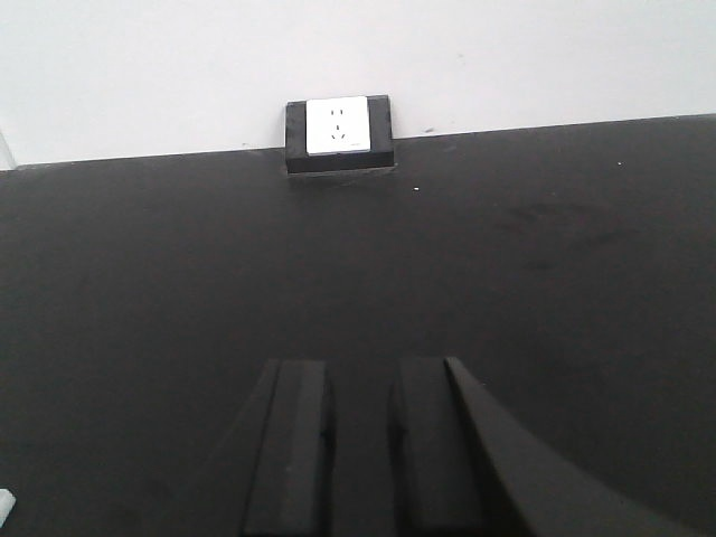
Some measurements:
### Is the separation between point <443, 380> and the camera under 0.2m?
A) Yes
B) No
A)

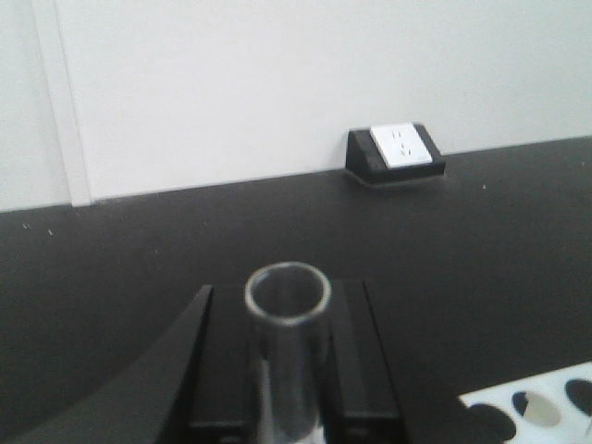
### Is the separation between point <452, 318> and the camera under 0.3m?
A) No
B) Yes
A)

